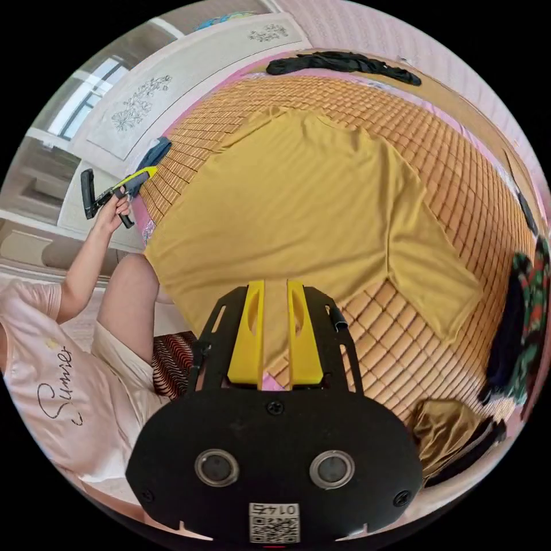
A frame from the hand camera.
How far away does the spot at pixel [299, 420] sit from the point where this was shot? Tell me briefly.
Estimated at 0.039m.
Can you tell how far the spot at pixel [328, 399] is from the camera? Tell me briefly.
Roughly 0.045m.
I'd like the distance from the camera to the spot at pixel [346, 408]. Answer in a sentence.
The spot at pixel [346, 408] sits about 0.041m away.
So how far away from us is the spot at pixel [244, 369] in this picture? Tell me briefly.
Maybe 0.061m.
